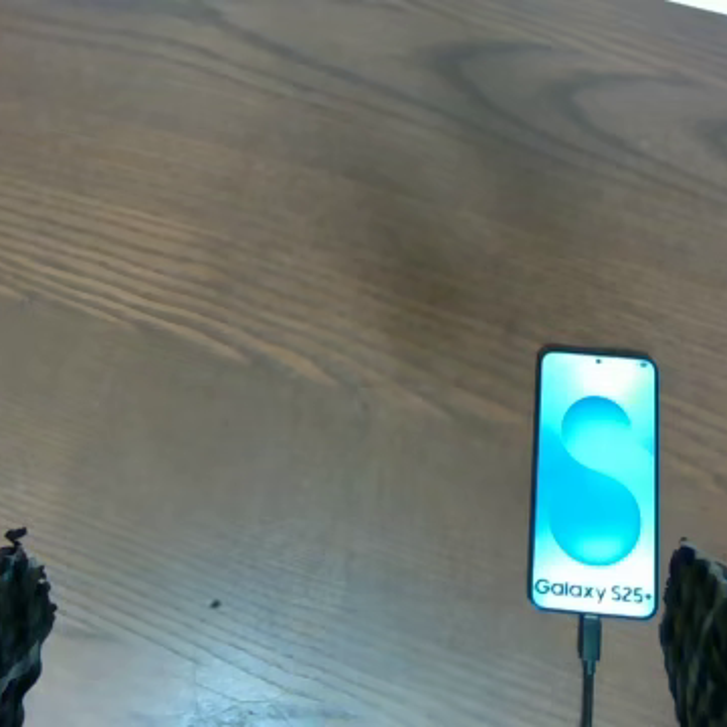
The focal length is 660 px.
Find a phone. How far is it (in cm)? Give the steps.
Pixel: (592, 524)
Edge pixels: (593, 350), (593, 612)
Apparent span = 612 − 350 = 262 px
True span ≈ 15.8 cm
Depth = focal length × true span ÷ apparent span = 660 × 15.8 ÷ 262 = 39.8 cm
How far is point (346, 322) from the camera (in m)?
0.430
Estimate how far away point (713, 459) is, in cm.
40.8
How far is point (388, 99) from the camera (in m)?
0.469
